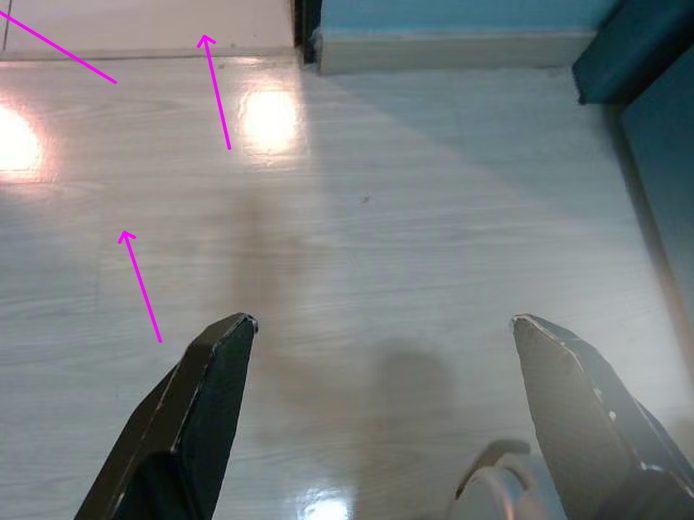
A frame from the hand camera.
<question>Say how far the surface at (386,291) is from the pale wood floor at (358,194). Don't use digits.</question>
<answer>fifteen centimetres</answer>
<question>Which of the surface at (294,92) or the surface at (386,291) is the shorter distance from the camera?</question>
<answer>the surface at (386,291)</answer>
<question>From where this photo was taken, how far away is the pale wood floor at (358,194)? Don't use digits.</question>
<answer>sixty-three centimetres</answer>
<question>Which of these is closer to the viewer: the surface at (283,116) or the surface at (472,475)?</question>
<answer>the surface at (472,475)</answer>
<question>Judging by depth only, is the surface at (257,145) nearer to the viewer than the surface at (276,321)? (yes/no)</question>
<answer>no</answer>
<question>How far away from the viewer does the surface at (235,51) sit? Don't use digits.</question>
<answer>sixty-nine centimetres</answer>
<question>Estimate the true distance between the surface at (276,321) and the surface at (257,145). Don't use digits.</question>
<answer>twenty-six centimetres</answer>
